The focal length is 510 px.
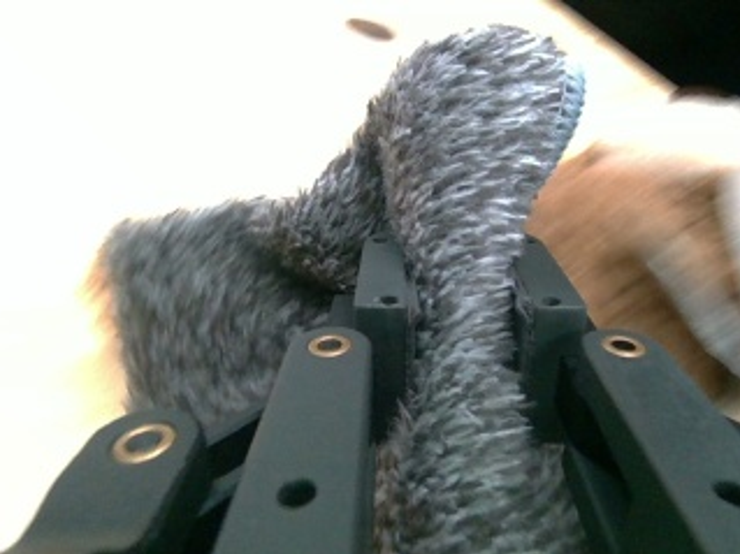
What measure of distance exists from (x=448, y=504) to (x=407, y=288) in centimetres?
3.7

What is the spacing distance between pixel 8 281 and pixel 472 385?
226mm

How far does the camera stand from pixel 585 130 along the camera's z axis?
392mm

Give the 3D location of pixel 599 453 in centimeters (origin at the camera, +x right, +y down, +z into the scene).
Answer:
(3.3, 2.6, 7.0)

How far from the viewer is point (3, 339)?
0.214 m

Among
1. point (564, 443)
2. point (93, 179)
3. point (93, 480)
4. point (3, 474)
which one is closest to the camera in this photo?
point (93, 480)

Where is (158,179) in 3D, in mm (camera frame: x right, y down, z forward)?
(-112, -52, 281)

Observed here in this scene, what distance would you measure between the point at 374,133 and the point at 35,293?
0.606 ft

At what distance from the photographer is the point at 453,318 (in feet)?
0.297

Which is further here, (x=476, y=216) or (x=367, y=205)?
(x=367, y=205)

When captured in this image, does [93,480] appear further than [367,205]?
No

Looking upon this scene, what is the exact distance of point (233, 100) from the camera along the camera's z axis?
1.097 feet

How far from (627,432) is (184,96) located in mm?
336

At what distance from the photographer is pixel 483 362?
0.087 m

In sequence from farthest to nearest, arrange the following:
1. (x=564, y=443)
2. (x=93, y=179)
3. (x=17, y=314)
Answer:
1. (x=93, y=179)
2. (x=17, y=314)
3. (x=564, y=443)

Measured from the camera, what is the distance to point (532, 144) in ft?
0.314

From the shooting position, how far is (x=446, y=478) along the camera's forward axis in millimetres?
81

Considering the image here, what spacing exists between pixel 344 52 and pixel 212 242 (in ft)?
0.941

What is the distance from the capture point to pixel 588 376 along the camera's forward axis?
0.231 ft

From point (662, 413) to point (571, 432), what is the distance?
2.0cm

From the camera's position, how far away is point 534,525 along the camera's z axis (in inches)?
2.99

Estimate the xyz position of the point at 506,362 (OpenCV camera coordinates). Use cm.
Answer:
(2.4, 1.5, 8.7)

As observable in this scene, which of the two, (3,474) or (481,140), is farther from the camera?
(3,474)
